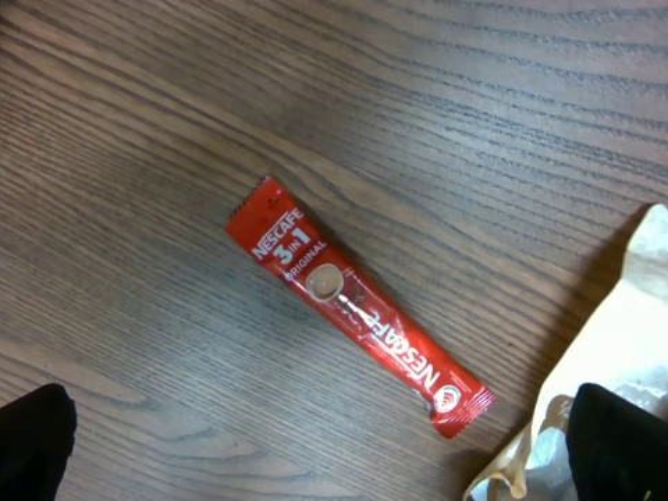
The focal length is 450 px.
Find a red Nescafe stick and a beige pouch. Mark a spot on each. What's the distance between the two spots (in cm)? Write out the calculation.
Red Nescafe stick: at (272, 228), depth ≈ 20.9 cm
Beige pouch: at (664, 343), depth ≈ 19.6 cm
Difference in the image plane ≈ 18.0 cm
Depth difference = 20.9 − 19.6 = 1.3 cm
Straight-line distance = √(difference in the image plane² + depth difference²) = √(18.0² + 1.3²) = 18.0 cm
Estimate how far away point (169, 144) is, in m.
0.211
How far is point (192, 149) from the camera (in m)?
0.210
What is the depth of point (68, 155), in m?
0.216
